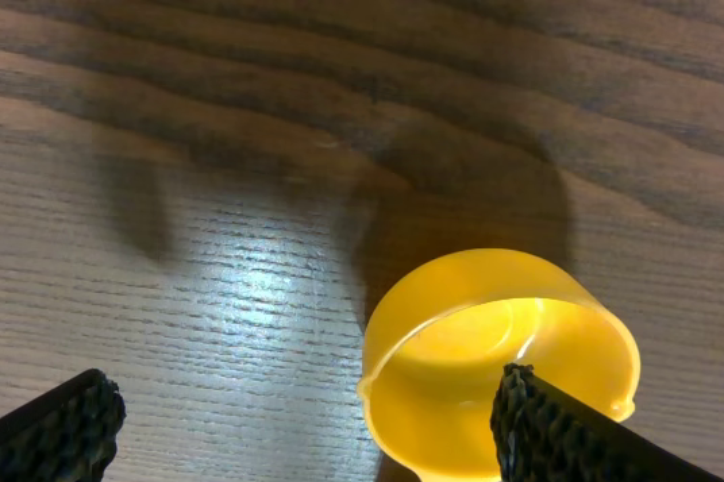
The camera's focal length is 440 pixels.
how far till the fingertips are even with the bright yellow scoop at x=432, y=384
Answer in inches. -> 1.2in from the fingertips.
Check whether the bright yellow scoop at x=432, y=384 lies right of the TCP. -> Yes.
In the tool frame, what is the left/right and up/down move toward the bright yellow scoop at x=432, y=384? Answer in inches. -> It's 1.5in right and 1.0in down.
